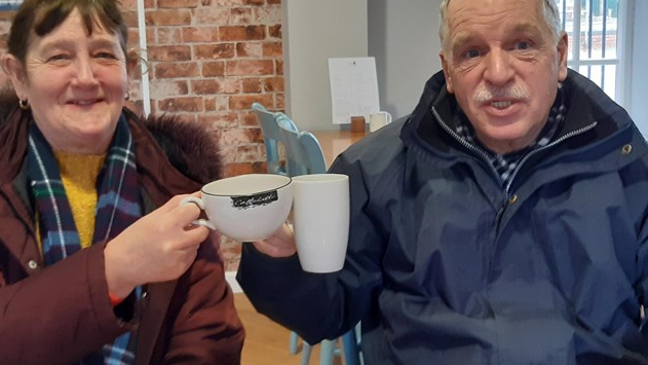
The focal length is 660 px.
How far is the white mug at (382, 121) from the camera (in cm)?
274.0
